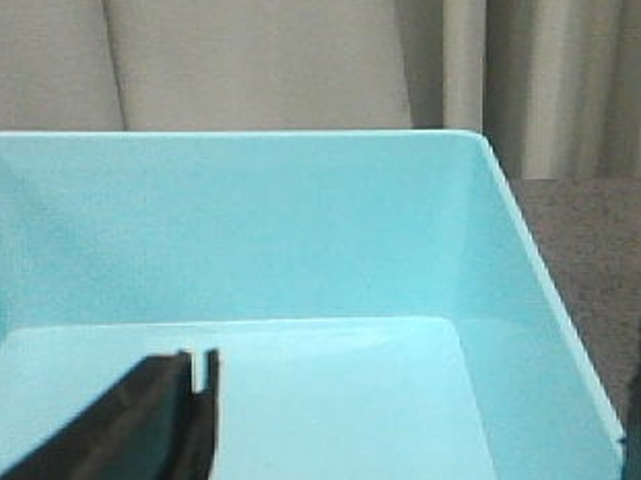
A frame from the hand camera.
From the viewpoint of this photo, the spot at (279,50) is 63.8 cm away.
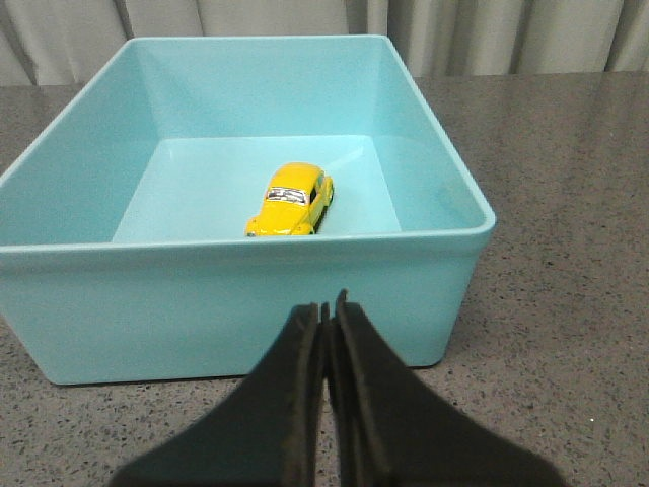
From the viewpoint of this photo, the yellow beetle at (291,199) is 35.6 cm away.
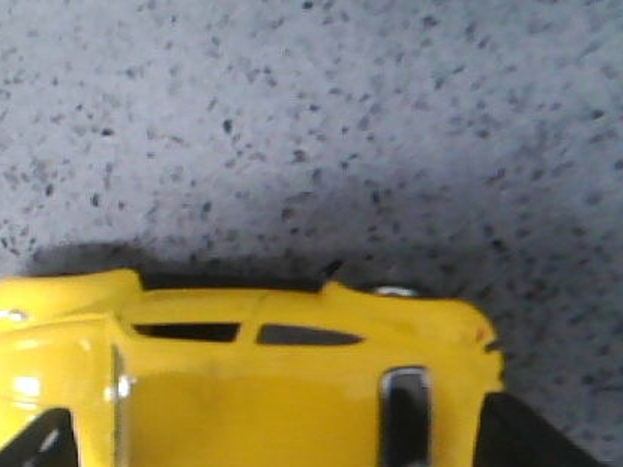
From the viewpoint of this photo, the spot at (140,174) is 15.9 cm away.
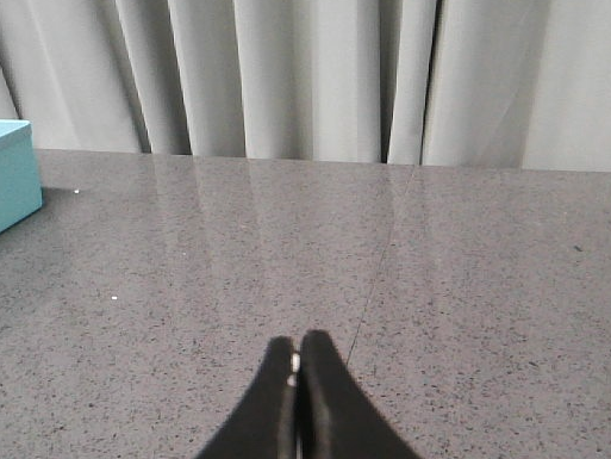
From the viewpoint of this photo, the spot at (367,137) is 75.5 cm away.
